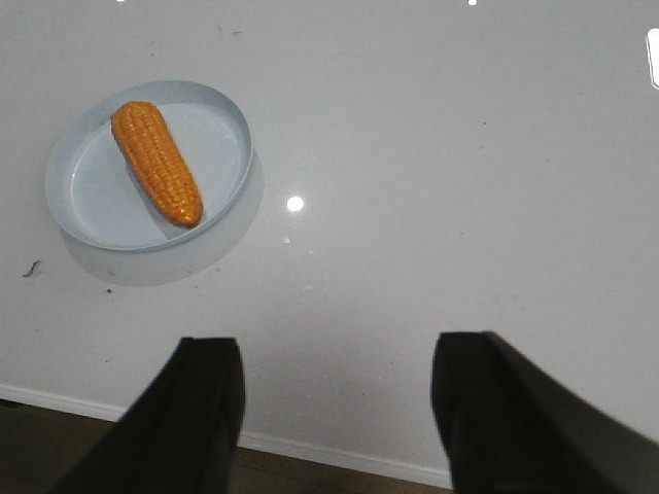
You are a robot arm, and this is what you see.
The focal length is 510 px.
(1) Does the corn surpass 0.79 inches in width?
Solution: Yes.
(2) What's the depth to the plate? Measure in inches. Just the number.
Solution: 17.8
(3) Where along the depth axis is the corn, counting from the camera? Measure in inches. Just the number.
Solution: 17.0
